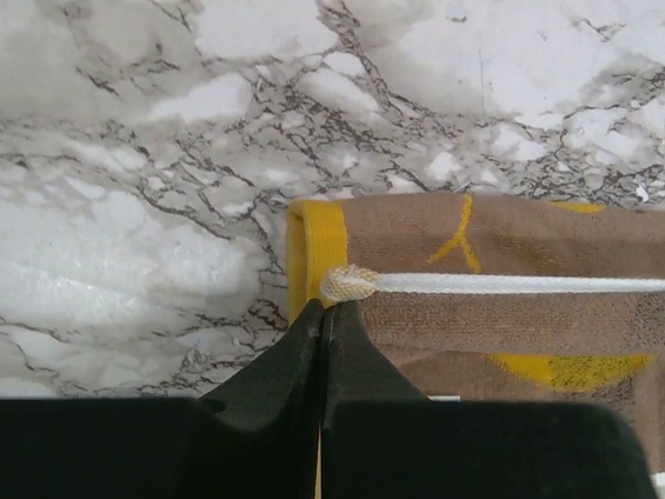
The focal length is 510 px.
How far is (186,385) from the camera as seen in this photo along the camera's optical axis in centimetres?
18.9

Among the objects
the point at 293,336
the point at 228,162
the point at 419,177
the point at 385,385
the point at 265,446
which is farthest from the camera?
the point at 419,177

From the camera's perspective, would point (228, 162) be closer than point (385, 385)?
No

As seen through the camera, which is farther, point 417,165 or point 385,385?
point 417,165

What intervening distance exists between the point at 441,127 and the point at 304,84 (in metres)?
0.064

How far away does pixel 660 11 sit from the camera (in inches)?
10.57

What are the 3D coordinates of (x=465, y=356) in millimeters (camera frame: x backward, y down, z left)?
(-207, 44, -55)

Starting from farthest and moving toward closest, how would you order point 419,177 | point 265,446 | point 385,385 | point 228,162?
point 419,177 → point 228,162 → point 385,385 → point 265,446

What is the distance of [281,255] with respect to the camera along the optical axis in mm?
202

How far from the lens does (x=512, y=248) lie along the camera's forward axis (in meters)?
0.209

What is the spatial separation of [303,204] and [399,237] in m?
0.040

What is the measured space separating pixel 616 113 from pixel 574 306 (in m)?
0.113

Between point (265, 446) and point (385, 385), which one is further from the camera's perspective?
point (385, 385)

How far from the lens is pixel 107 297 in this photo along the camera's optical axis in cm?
18.5

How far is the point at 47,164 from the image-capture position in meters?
0.185

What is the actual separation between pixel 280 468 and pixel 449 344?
0.158m

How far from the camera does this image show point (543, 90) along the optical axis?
24.3 cm

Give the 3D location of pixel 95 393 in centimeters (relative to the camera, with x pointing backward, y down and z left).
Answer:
(-18.1, 5.1, 8.3)

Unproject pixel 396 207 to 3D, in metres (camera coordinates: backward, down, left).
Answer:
(-0.205, -0.017, -0.026)

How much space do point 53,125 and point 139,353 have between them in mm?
88

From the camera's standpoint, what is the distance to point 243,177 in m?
0.202

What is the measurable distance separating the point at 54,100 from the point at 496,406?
0.202m

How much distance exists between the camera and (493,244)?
20.8 centimetres
